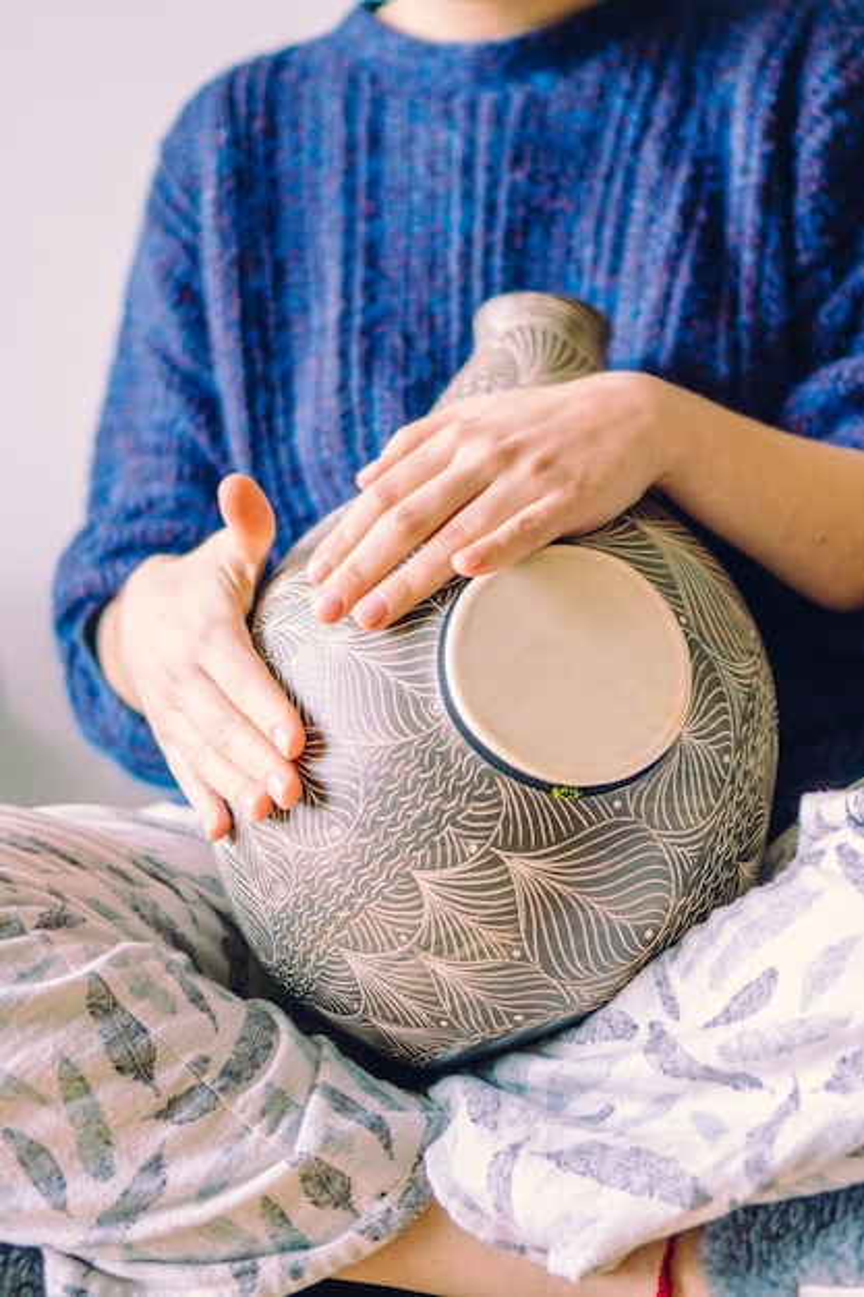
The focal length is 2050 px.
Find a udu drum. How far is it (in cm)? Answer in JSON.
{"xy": [508, 767], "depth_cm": 92.6}
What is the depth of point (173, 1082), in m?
0.956
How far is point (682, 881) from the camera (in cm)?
95.3
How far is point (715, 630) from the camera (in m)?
0.979
